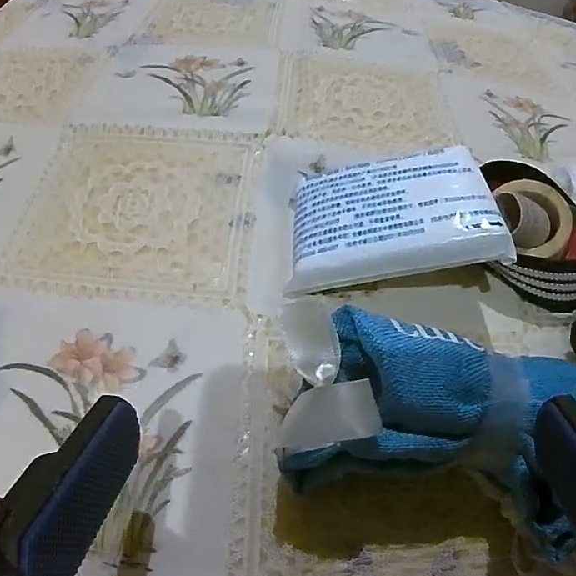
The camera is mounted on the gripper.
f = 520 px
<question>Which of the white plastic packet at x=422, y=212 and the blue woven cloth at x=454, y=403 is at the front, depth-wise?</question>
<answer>blue woven cloth</answer>
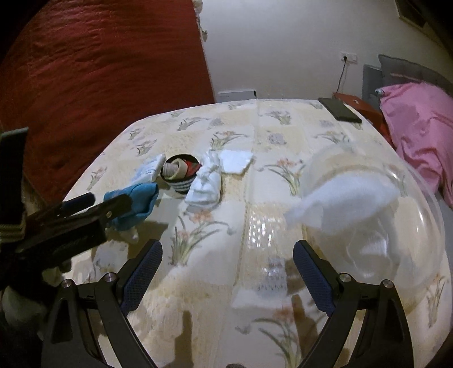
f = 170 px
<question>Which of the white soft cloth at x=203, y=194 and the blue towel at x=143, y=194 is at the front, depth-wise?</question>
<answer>blue towel</answer>
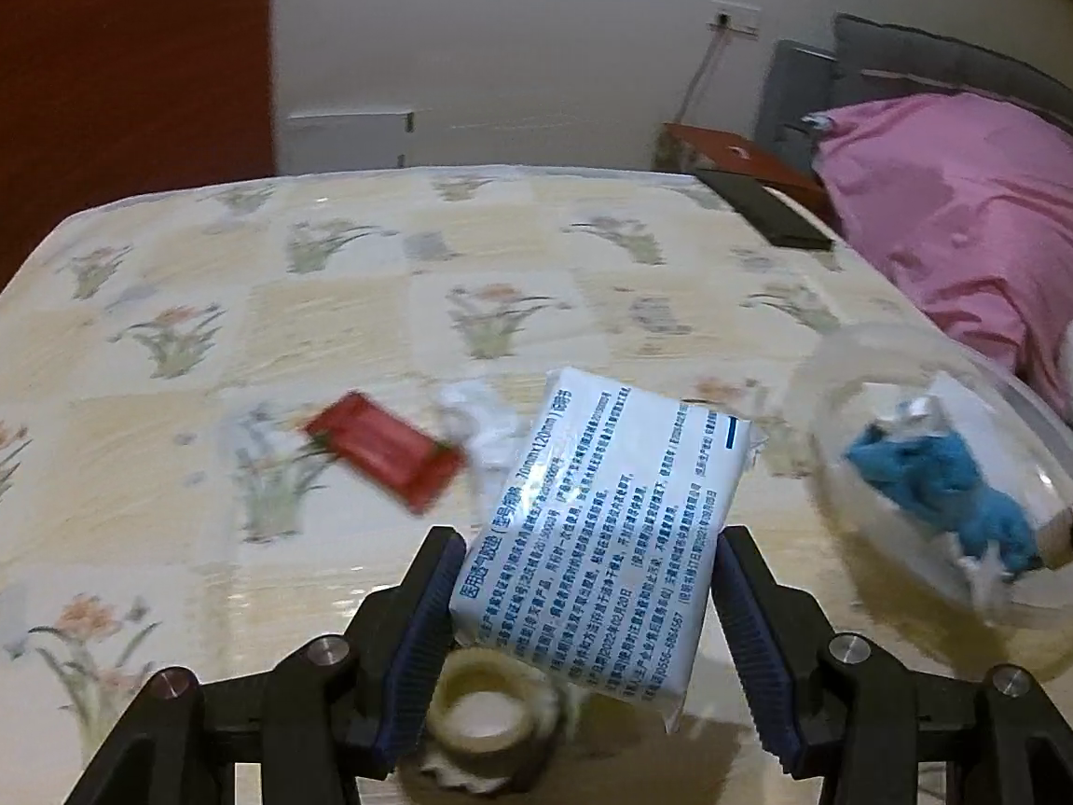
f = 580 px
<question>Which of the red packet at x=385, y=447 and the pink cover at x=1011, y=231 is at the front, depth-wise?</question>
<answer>red packet</answer>
